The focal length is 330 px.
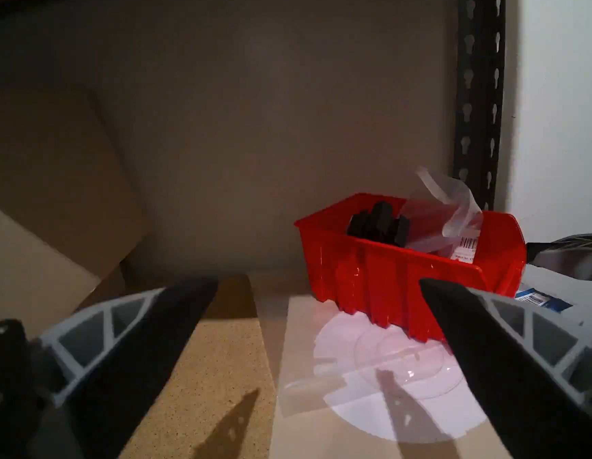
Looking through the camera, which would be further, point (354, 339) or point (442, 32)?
point (442, 32)

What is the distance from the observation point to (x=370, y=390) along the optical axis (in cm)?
20.5

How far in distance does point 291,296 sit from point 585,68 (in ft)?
1.48

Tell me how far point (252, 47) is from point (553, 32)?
1.180 feet

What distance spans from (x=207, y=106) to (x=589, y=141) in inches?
19.43

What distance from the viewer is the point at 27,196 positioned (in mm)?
230

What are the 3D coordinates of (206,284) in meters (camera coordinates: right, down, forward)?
(-0.028, 0.018, 0.106)

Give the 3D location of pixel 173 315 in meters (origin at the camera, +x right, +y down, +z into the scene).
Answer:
(-0.033, 0.023, 0.092)

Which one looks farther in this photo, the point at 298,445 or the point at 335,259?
the point at 335,259

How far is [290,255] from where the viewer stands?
44.2 centimetres

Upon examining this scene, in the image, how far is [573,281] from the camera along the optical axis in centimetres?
45.6

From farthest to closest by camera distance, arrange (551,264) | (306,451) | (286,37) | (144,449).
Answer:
(286,37) > (551,264) > (144,449) > (306,451)

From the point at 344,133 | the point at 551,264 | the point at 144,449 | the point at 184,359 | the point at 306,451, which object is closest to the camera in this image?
the point at 306,451

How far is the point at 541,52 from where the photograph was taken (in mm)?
330

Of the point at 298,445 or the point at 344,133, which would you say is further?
the point at 344,133

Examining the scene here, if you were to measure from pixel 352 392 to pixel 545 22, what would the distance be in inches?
17.56

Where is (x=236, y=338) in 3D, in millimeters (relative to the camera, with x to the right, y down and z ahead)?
(-58, 106, 328)

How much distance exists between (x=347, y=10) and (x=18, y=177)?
1.108 ft

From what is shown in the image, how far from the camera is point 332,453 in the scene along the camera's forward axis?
16.9cm

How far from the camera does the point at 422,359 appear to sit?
22.3 cm

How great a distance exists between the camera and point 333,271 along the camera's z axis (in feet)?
0.88

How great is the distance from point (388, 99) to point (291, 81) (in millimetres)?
112

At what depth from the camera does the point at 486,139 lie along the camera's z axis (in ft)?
1.13
